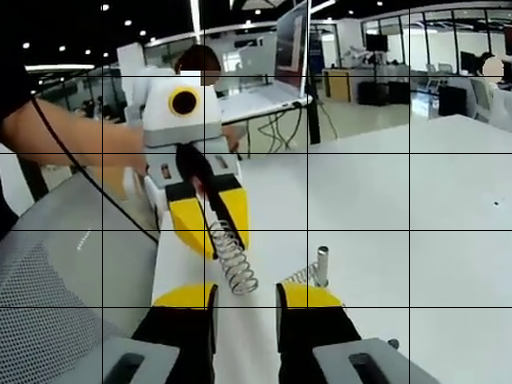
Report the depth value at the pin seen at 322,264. approximately 26 cm
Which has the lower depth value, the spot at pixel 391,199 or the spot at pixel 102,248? the spot at pixel 102,248
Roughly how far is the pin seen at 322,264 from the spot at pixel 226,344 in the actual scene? approximately 13 cm
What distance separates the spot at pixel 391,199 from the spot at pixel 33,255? approximately 53 cm
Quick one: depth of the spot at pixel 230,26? approximately 457 cm
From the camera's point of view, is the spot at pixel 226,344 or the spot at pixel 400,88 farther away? the spot at pixel 400,88
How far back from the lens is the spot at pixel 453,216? approximately 32 cm
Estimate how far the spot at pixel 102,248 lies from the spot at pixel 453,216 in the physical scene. approximately 53 cm
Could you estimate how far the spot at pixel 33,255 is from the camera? approximately 18 cm
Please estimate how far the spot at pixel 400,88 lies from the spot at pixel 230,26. approximately 382 cm
